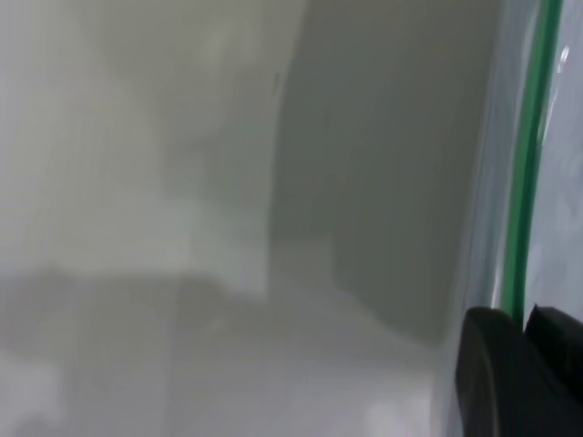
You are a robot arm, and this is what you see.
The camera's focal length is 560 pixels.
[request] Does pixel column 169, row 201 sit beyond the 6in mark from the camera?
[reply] yes
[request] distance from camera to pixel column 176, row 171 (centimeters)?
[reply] 24.8cm
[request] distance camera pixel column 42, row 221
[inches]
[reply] 9.1in
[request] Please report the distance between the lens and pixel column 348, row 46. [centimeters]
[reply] 27.3cm
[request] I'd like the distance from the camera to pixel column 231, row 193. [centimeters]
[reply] 25.5cm
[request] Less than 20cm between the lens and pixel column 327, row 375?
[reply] no
